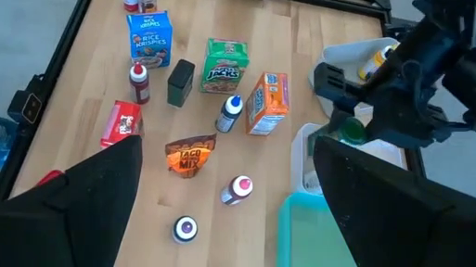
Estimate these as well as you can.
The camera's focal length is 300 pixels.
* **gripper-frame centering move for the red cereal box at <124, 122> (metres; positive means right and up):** -0.12, -0.13
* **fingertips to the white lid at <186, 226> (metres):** 0.34
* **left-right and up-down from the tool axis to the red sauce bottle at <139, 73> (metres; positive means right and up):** -0.12, -0.08
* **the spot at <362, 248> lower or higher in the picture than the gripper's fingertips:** lower
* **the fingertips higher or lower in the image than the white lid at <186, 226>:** higher
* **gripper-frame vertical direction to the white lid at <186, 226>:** down
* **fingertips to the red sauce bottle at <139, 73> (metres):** 0.42
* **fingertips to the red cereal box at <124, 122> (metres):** 0.35
